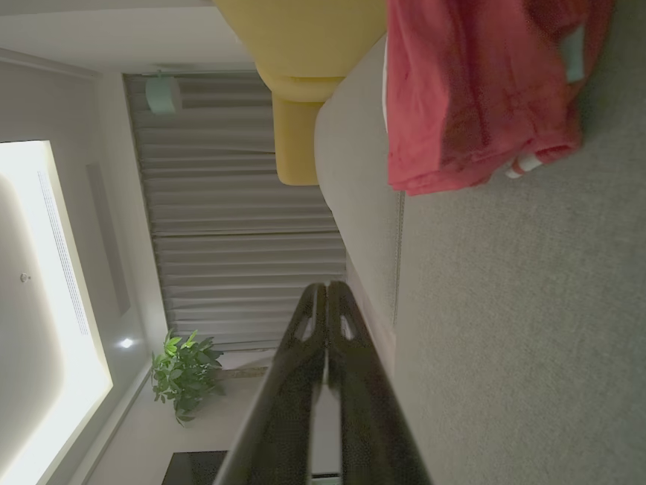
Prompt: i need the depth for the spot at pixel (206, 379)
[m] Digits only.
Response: 3.62

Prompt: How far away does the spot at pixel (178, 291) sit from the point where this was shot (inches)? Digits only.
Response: 162

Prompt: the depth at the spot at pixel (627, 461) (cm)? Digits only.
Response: 13

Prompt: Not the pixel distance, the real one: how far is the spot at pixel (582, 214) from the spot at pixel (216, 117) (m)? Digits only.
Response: 3.84

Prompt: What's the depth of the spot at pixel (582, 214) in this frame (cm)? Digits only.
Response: 15

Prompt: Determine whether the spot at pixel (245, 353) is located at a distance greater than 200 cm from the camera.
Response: yes

